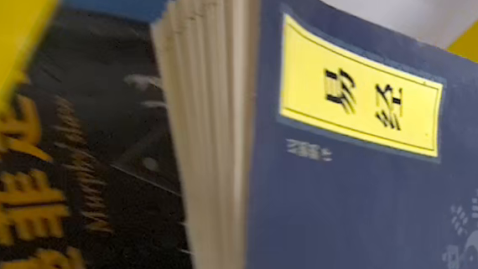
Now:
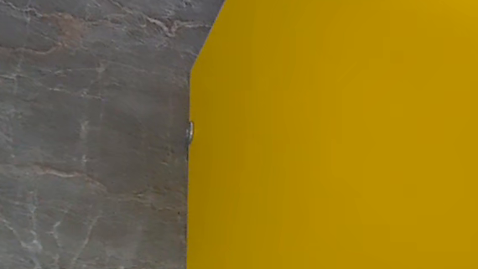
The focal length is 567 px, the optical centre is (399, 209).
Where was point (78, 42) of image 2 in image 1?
out of view
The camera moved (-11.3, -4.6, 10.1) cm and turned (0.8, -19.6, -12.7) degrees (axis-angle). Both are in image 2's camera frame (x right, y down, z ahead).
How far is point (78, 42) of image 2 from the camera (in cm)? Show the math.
In image 1: out of view, so can't triangulate
Estimated depth: about 26.9 cm
